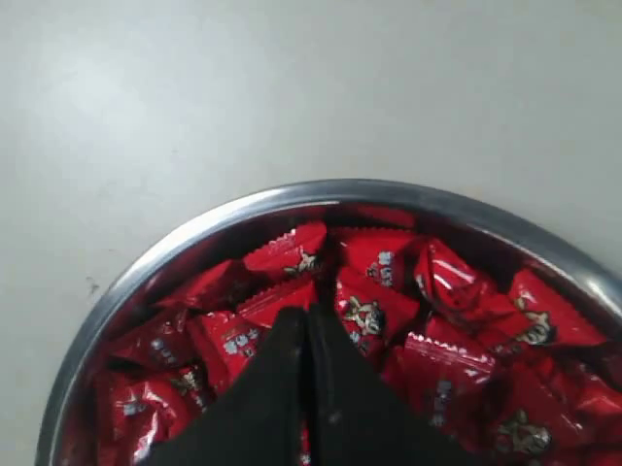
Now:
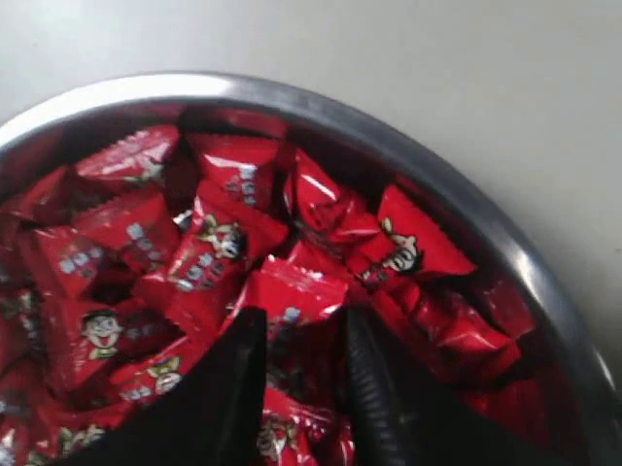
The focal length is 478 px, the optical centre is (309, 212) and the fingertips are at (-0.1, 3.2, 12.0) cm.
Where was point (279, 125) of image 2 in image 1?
[409, 218]
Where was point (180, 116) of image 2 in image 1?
[328, 215]
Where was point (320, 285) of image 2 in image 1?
[465, 359]
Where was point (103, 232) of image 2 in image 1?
[262, 316]
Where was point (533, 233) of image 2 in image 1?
out of view
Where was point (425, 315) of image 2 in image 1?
[559, 382]
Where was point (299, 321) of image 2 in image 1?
[452, 393]
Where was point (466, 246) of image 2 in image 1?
[597, 321]
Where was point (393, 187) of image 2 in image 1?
[525, 271]
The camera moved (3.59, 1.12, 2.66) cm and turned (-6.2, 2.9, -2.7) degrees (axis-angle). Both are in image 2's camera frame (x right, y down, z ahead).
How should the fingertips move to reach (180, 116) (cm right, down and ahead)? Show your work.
In image 1: (328, 215)
Lens distortion: small
Without the rotation = (328, 215) rotated by (6.2, -2.9, 2.7) degrees = (305, 163)
Shift in x = 305 - 180 = 125 px
Pixels from centre = 305 - 309 = -4 px
Depth = (focal length · move right - pixels from centre · move ahead) / shift = (478 · 3.59 - (-4) · 2.66) / 125 = (1716.02 - (-10.64)) / 125 = 1726.66 / 125 = 13.8 cm
Right of the camera = (x - centre x) · depth / focal length = (180 - 309) · 13.8 / 478 = -3.7 cm
Down from the camera = (y - centre y) · depth / focal length = (116 - 212) · 13.8 / 478 = -2.8 cm
From the fingertips = (right, down, depth) - fingertips = (-3.7, -2.8, 13.8) - (-0.1, 3.2, 12.0) = (-3.6, -6.0, 1.8) cm
Between the fingers? no
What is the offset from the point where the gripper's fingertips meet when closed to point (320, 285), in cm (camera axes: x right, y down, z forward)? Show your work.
In image 1: (465, 359)
Lens distortion: small
Without the rotation = (465, 359) rotated by (6.2, -2.9, 2.7) degrees = (429, 309)
Shift in x = 429 - 320 = 109 px
Pixels from centre = 429 - 309 = 120 px
Depth = (focal length · move right - pixels from centre · move ahead) / shift = (478 · 3.59 - 120 · 2.66) / 109 = (1716.02 - 319.2) / 109 = 1396.82 / 109 = 12.8 cm
Right of the camera = (x - centre x) · depth / focal length = (320 - 309) · 12.8 / 478 = 0.3 cm
Down from the camera = (y - centre y) · depth / focal length = (285 - 212) · 12.8 / 478 = 2.0 cm
From the fingertips = (right, down, depth) - fingertips = (0.3, 2.0, 12.8) - (-0.1, 3.2, 12.0) = (0.4, -1.2, 0.8) cm
Between the fingers? maybe
